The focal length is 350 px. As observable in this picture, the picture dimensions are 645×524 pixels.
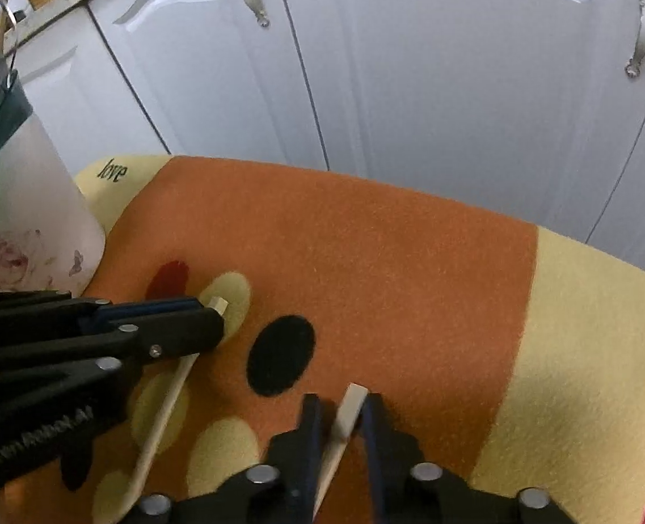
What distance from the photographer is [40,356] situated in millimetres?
73

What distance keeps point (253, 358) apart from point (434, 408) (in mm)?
77

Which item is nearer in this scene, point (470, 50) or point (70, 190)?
point (70, 190)

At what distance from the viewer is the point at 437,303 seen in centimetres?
14.0

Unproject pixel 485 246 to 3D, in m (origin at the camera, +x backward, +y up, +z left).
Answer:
(-0.151, 0.009, -0.075)

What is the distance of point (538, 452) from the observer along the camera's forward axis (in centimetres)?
9.6

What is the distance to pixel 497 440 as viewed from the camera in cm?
10.3

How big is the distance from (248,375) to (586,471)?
145mm

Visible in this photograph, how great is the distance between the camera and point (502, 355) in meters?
0.12

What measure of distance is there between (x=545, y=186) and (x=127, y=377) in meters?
0.50

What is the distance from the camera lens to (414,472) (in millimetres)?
71

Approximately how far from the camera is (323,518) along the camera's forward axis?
0.10 metres

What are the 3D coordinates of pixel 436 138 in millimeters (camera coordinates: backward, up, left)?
(-447, 176, -154)

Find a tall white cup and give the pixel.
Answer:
(30, 221)

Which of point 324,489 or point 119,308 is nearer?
point 324,489

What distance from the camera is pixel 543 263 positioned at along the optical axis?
13.9cm

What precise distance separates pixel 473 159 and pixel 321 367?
415 mm
